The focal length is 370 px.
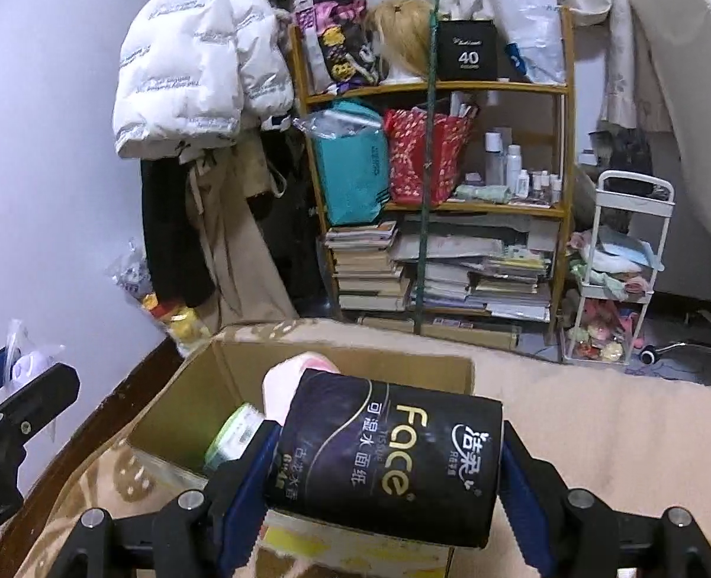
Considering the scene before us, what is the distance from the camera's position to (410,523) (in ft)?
0.26

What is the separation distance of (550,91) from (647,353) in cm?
79.4

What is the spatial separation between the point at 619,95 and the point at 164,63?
1.11m

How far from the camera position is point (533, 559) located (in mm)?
58

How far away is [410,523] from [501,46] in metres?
1.00

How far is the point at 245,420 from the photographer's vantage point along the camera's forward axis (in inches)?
11.27

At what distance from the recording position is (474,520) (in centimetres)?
7.8

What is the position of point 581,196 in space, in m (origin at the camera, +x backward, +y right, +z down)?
(-0.826, 0.593, -0.266)

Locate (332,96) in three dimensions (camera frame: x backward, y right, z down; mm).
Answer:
(-859, -68, -504)

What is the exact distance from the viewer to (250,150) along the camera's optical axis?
0.97 meters

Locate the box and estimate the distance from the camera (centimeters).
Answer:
(408,369), 28.1 centimeters

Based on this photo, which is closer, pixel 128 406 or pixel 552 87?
pixel 552 87

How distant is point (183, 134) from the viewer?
62.8 cm

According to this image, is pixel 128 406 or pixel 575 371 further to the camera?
pixel 128 406

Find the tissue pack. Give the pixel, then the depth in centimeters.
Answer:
[388,463], 8.9 centimeters

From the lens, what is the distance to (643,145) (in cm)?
54.3

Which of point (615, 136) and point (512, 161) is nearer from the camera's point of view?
point (615, 136)

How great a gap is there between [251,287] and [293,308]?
0.15m

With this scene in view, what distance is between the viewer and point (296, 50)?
80.3cm
